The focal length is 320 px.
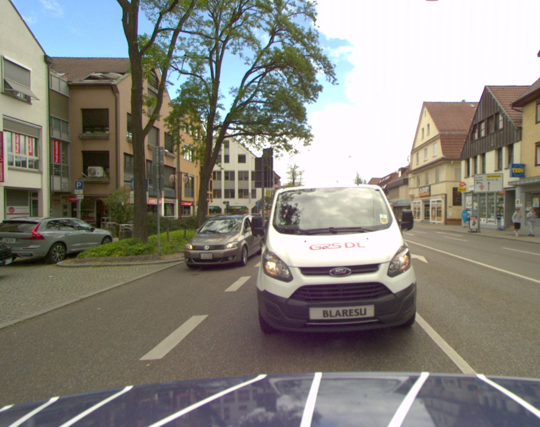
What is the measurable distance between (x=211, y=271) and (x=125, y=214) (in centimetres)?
1532

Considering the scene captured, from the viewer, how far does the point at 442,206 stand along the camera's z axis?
107 ft

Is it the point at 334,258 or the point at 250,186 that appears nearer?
the point at 334,258

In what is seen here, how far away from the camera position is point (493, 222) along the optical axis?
73.9 ft

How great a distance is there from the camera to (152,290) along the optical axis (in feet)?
25.9

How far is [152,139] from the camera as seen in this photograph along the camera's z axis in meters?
31.6

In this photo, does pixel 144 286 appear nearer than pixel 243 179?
Yes

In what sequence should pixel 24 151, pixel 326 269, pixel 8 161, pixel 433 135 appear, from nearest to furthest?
pixel 326 269 → pixel 8 161 → pixel 24 151 → pixel 433 135

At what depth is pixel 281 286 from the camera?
11.4 feet

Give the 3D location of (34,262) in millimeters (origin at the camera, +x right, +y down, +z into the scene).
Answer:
(-8723, 1878, 13672)

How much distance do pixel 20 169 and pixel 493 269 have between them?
25.4 metres

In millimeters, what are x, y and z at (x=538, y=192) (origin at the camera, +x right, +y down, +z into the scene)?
(17315, -1342, 17686)

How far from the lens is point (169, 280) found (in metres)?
8.89

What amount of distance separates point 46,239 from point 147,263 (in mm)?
3824

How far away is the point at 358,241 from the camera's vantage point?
367 cm

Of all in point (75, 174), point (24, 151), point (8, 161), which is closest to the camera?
point (8, 161)

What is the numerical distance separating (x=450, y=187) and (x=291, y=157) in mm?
20250

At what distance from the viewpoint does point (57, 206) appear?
27473mm

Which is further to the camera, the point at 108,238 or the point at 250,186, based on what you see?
the point at 250,186

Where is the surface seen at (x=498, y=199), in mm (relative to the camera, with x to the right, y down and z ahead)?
(17839, -1133, 21904)

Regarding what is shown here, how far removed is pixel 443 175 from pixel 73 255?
32.9 m

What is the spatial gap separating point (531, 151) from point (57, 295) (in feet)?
80.6

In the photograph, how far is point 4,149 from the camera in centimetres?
2010
